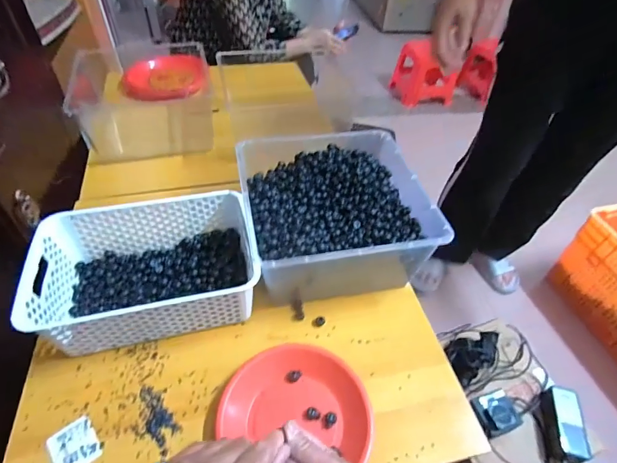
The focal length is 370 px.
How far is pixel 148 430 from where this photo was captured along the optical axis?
0.481 m

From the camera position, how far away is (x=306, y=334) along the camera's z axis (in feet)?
1.905

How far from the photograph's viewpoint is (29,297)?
0.488 meters

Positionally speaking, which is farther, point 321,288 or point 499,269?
point 499,269

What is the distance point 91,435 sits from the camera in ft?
1.556

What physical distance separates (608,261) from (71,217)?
133.0cm

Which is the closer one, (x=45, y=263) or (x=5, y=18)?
(x=45, y=263)

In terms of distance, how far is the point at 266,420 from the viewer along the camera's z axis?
492mm

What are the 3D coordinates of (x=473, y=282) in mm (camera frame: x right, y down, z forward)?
(557, 174, 1260)

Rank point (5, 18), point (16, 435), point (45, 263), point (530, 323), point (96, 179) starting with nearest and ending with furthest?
point (16, 435)
point (45, 263)
point (5, 18)
point (96, 179)
point (530, 323)

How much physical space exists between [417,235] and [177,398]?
0.428 m

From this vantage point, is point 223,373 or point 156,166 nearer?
point 223,373

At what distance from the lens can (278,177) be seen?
2.222 feet

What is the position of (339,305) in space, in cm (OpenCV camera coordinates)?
(5.1, 12.3, 61.9)

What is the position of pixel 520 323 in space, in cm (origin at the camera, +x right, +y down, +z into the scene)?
(67.0, 29.1, 117.7)

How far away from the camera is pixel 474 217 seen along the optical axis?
3.974ft

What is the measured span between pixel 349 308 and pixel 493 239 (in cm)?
81.9

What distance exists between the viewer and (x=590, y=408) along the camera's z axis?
988mm

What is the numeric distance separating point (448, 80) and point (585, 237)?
1348mm

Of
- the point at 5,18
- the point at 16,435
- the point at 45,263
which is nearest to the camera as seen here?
the point at 16,435

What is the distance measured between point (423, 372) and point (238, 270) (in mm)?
328

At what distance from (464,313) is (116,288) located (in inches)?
41.05

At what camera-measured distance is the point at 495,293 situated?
1239mm
